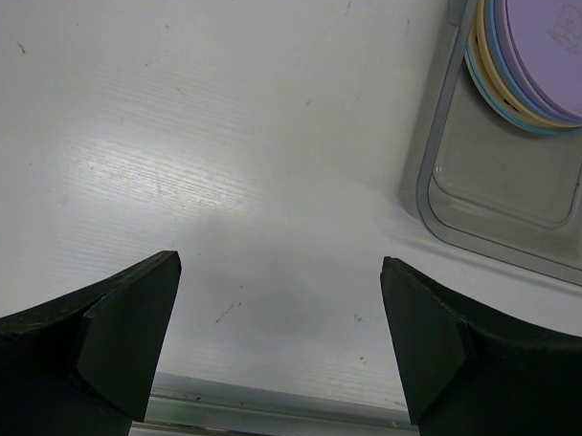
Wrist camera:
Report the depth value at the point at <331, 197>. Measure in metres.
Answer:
0.359 metres
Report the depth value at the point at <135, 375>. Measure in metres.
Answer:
0.111 metres
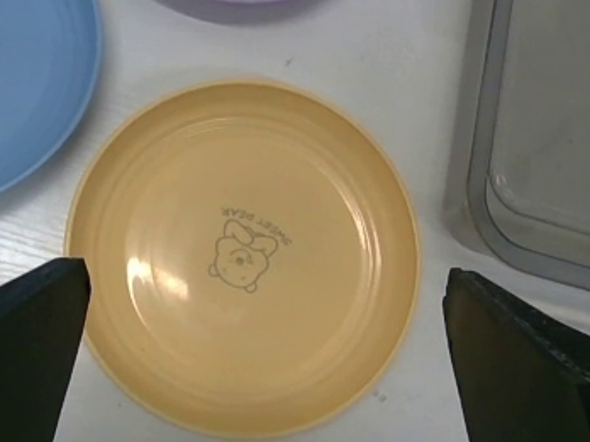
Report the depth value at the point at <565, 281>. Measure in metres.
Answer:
0.389 metres
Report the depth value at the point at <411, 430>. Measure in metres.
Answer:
0.397 metres
